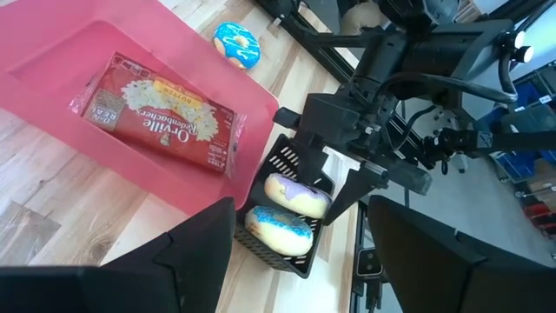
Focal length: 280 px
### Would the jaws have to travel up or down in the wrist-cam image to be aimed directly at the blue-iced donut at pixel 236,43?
up

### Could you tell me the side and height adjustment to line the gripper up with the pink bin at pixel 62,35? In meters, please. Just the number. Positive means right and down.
(-0.245, -0.079)

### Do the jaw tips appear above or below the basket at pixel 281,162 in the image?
below

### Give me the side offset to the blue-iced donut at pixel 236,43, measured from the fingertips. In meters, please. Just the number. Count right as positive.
-0.081

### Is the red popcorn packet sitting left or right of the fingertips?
left

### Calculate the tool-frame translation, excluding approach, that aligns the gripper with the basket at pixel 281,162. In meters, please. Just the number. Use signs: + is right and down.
(-0.009, 0.084)

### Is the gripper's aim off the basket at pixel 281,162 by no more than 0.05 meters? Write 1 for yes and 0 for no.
0

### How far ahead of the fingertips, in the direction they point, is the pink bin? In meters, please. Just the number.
0.231

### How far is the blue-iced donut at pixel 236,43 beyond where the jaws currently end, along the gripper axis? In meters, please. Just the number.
0.393

